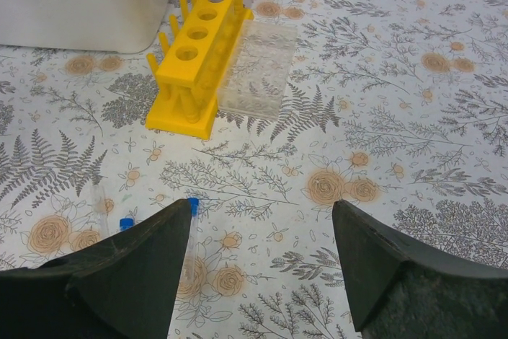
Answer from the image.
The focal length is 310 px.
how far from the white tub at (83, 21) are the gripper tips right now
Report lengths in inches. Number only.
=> 15.3
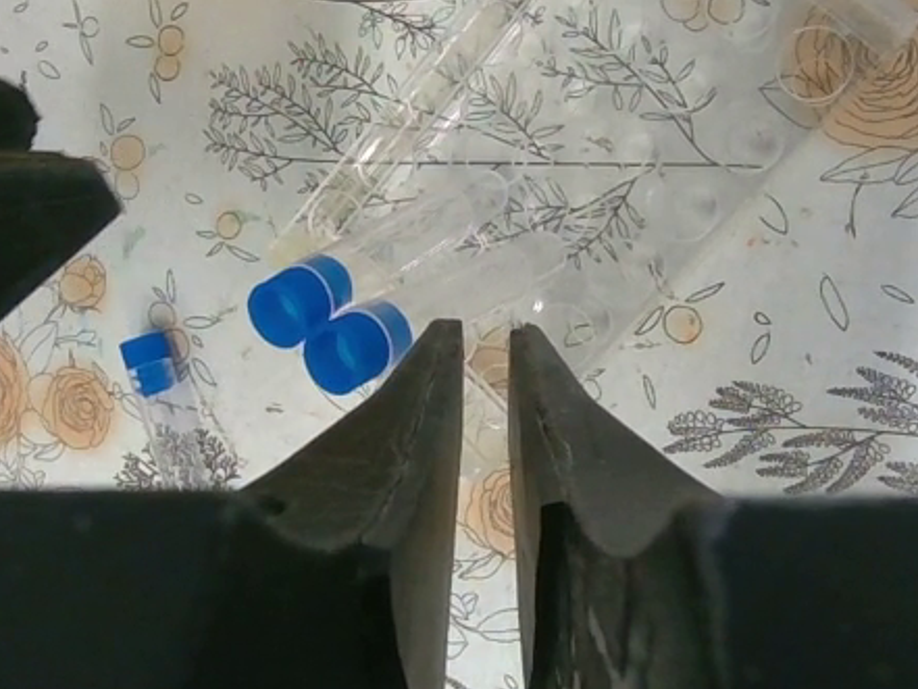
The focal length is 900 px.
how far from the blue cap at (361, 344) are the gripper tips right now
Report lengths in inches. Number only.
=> 0.8
